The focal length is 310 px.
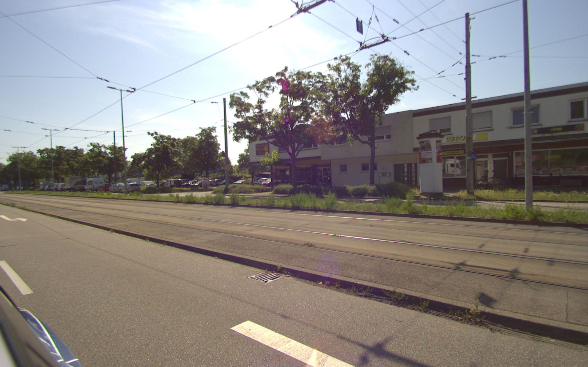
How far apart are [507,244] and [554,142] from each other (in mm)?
22715

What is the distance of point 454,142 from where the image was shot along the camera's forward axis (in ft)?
82.3

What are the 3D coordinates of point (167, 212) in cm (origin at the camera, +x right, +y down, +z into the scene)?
(-612, 147, 1536)

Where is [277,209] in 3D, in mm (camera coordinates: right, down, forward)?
(-547, 1248, 14402)

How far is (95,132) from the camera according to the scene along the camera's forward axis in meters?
24.1

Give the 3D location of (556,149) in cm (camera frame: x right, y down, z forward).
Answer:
(1968, -240, 2248)

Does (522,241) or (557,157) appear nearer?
(522,241)

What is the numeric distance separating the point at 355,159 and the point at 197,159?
26.4m

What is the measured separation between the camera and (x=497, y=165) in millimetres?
25670

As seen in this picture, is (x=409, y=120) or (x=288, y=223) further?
(x=409, y=120)

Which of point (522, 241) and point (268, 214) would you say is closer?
point (522, 241)

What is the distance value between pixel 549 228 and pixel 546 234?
3.00ft

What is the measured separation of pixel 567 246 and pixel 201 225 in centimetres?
948

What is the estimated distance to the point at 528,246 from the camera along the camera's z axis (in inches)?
232

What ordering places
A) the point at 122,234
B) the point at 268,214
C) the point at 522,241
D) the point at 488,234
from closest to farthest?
the point at 522,241 < the point at 488,234 < the point at 122,234 < the point at 268,214

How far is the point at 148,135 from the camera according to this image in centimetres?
4766

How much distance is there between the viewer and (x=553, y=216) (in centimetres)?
834

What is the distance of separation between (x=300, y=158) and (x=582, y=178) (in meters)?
24.3

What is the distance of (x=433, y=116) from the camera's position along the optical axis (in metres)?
26.1

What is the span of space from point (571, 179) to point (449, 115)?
9359 mm

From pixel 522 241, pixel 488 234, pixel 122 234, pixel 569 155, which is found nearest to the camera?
pixel 522 241

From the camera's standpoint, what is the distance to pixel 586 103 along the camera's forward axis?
23007 mm

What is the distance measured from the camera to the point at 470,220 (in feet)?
30.2
